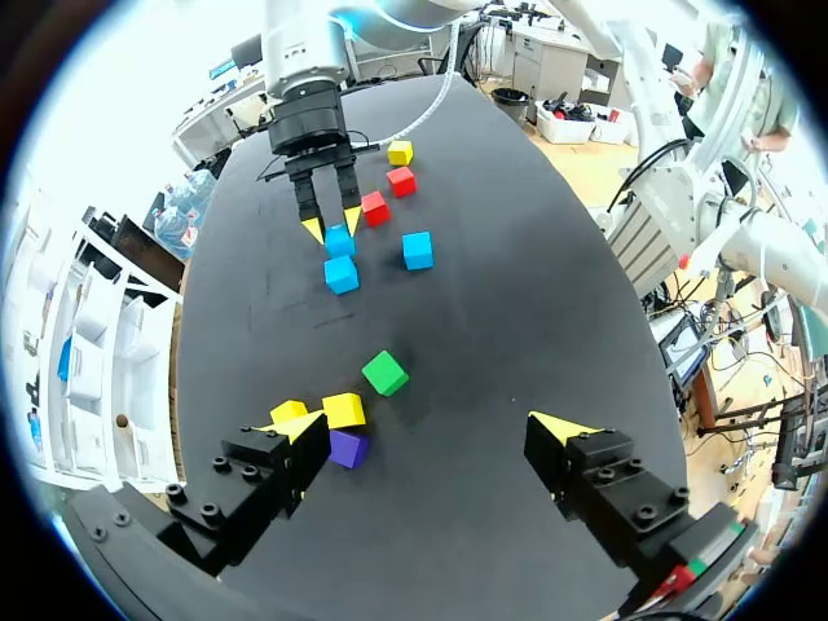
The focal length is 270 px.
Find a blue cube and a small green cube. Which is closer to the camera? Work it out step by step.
Blue cube: pixel (418, 252), depth ≈ 28.9 cm
Small green cube: pixel (386, 375), depth ≈ 24.6 cm
Depths: 24.6 < 28.9
Answer: small green cube
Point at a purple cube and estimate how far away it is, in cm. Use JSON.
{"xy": [349, 446], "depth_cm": 22.3}
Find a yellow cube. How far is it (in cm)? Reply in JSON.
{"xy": [401, 149], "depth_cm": 36.0}
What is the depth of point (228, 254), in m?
0.37
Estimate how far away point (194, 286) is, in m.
0.36
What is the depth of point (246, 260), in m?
0.36
